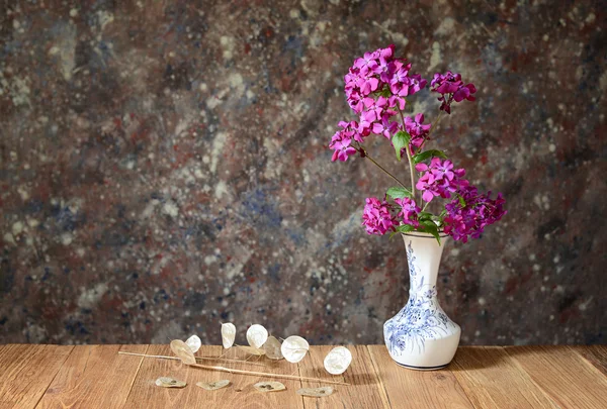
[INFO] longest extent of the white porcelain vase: 0.2 metres
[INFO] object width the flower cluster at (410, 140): 0.2 metres
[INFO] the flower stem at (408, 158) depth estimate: 1.4 metres
